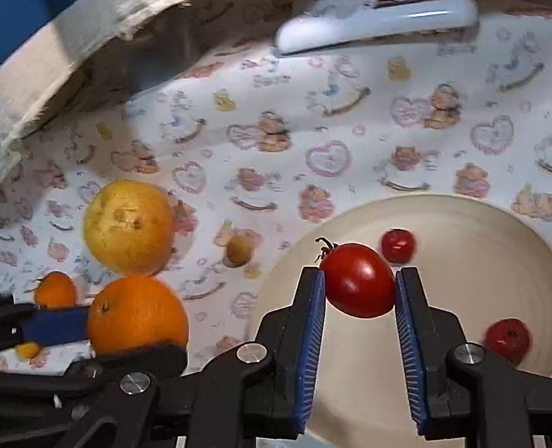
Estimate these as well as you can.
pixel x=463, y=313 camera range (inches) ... 8.5
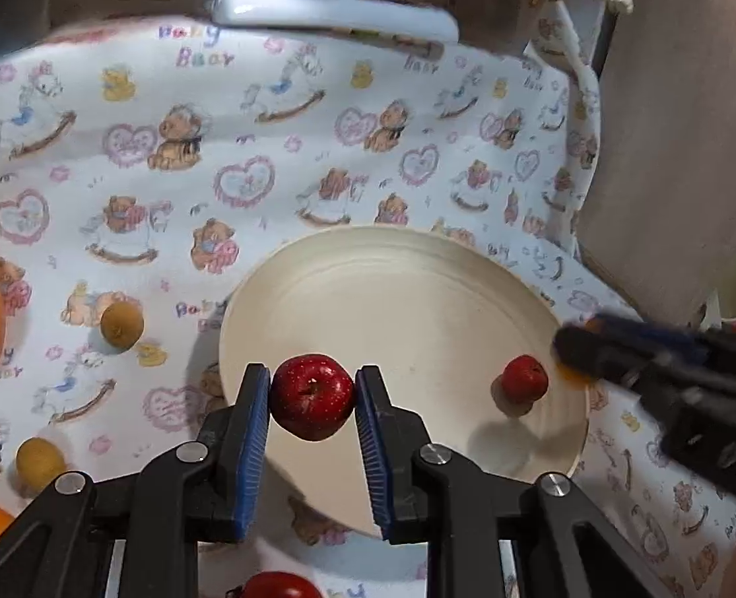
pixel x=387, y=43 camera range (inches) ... 7.8
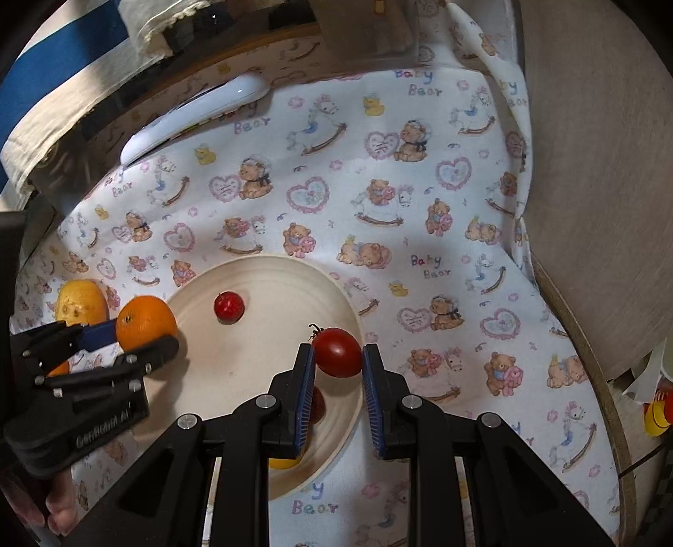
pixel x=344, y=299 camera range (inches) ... 6.7
